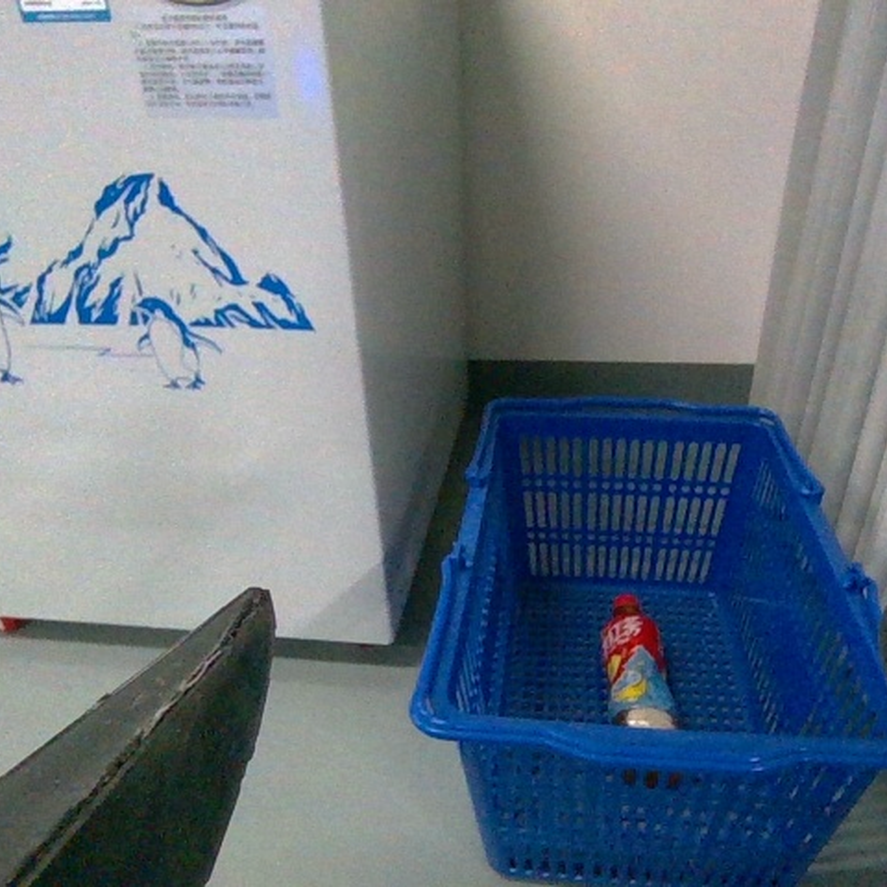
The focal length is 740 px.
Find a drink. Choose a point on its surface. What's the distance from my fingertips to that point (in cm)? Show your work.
Where the fingertips would meet: pixel (568, 617), depth ≈ 10.0 cm
Drink: pixel (638, 662), depth ≈ 73.5 cm
Ahead = object depth - fingertip depth = 73.5 - 10.0 = 63.5 cm
Right of the fingertips ≈ 12.0 cm
Down from the fingertips ≈ 18.8 cm
Total distance = sqrt(ahead^2 + right^2 + down^2) = sqrt(63.5^2 + 12.0^2 + 18.8^2) = 67.3 cm
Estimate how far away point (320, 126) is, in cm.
51.1
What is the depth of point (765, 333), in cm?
108.6
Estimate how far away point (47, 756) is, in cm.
6.9
